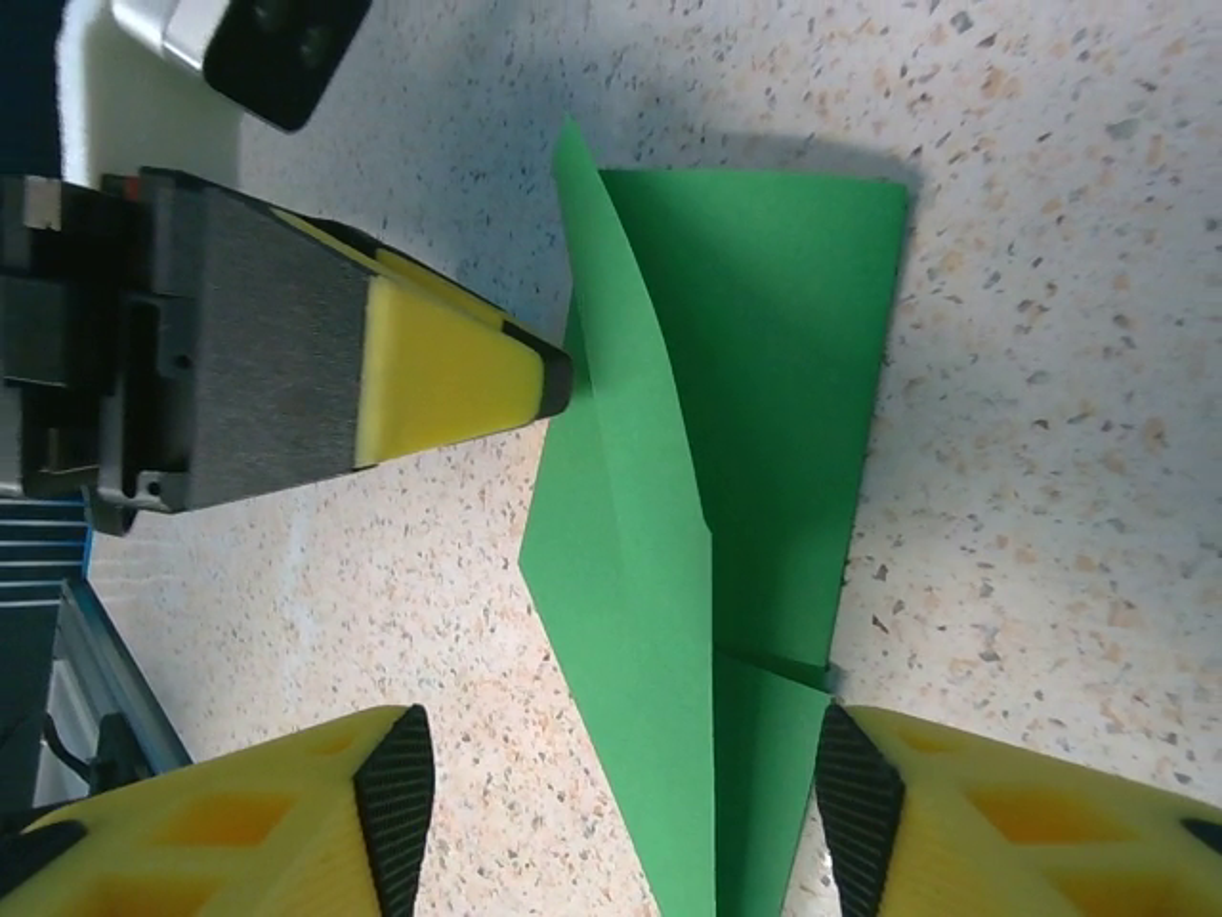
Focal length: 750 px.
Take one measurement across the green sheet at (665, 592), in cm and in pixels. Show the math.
Real size ≈ 16.1 cm
Opposite edges: (628, 824), (733, 172)
Size in pixels = √((733 - 628)² + (824 - 172)²) = 660 px
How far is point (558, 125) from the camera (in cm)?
22.9
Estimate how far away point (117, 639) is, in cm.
54.4
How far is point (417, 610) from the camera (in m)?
0.264
